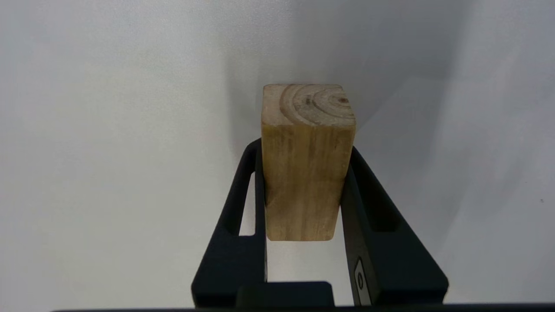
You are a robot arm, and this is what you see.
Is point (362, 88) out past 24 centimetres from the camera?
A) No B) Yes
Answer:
A
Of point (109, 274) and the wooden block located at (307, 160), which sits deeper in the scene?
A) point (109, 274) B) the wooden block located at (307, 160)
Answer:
A
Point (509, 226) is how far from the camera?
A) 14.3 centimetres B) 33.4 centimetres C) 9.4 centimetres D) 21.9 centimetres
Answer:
A
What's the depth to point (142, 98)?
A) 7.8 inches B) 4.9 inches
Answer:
B
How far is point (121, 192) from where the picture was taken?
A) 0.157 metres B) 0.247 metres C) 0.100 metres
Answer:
A
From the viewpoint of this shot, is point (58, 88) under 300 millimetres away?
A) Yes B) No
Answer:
A
